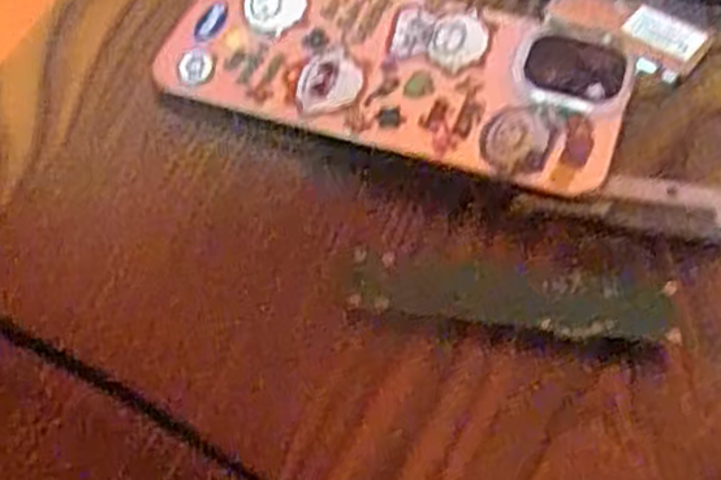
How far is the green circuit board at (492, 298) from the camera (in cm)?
26.2
